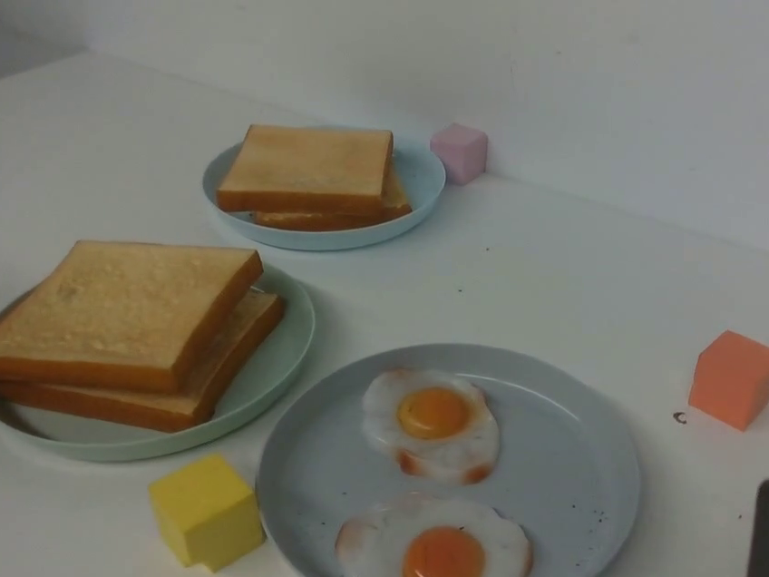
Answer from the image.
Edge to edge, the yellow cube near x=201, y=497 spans 4.6 cm.
